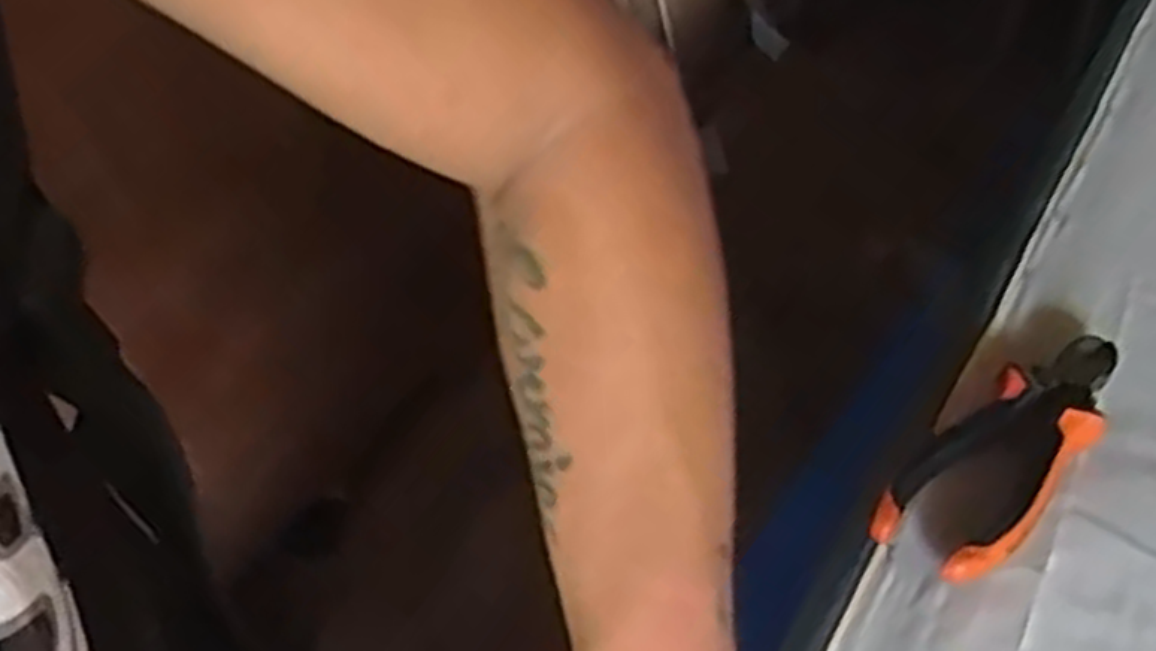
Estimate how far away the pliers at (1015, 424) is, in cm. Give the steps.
Edge pixels: (884, 544), (1094, 335)
Physical size across the view ≈ 13.9 cm
Size in the image = √((1094 - 884)² + (544 - 335)²) = 296 px
Focal length ≈ 1090 px
Distance from the camera = focal length · physical size / size in the image = 1090 · 13.9 / 296 = 51.2 cm
